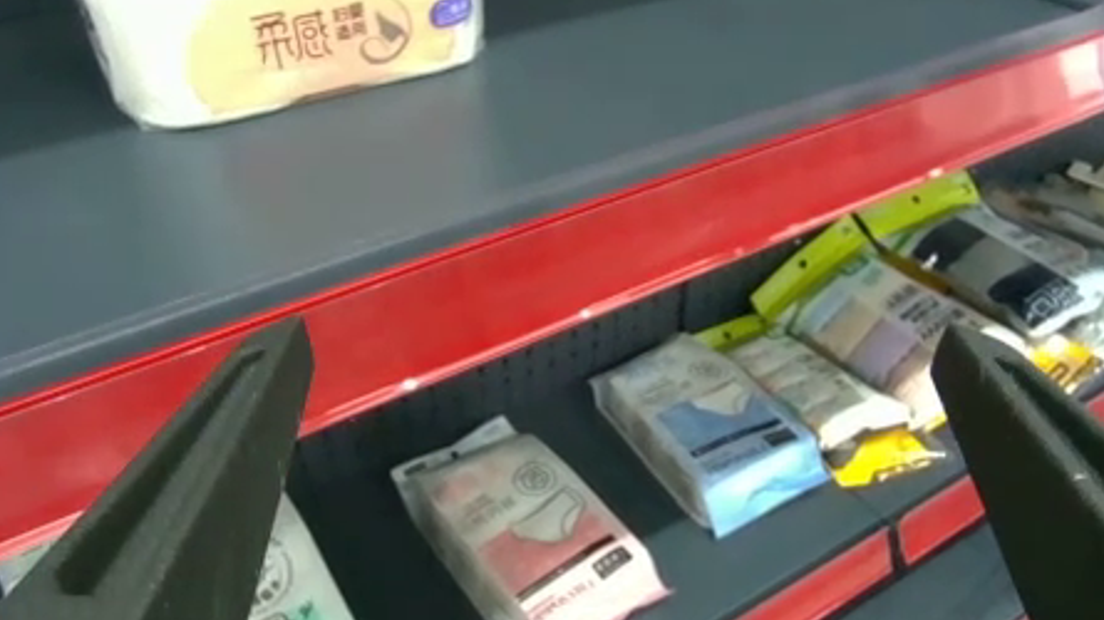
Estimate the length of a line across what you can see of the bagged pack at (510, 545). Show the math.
True size ≈ 13.0 cm
Edges: (459, 584), (589, 488)
Apparent size = √((589 − 459)² + (584 − 488)²) = 162 px
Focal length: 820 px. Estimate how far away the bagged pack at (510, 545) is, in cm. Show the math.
Depth = focal length × true size / apparent size = 820 × 13.0 / 162 = 65.8 cm
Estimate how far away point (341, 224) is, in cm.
27.4
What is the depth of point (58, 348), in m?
0.233
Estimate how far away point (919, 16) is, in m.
0.406
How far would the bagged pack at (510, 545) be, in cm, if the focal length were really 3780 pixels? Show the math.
Depth = focal length × true size / apparent size = 3780 × 13.0 / 162 = 303.3 cm
